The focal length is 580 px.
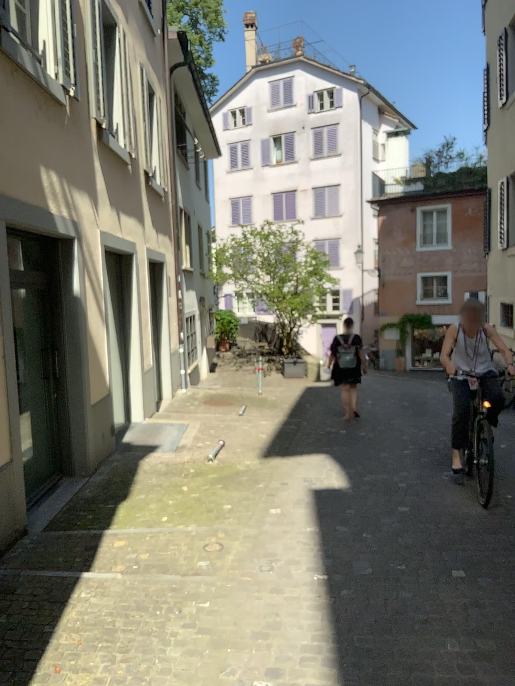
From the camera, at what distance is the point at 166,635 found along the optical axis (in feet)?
9.07

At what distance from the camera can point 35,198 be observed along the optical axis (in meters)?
4.76

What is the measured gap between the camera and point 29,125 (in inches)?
186

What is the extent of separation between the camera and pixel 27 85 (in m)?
4.71

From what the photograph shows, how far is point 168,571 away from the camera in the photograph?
3.55m

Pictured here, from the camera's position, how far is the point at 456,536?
156 inches

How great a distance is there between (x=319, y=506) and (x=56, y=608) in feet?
7.63

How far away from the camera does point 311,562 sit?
3584 mm

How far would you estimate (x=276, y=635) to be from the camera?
274cm

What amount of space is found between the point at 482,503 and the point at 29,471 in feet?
12.1

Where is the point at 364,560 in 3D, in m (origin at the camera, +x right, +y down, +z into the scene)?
(0.66, 1.36, 3.59)

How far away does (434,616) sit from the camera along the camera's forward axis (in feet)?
9.43

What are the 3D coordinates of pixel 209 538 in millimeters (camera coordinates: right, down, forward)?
(-350, 1404, 4105)

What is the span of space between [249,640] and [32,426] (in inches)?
113

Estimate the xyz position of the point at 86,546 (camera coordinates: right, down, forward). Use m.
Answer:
(-1.19, 1.42, 3.99)
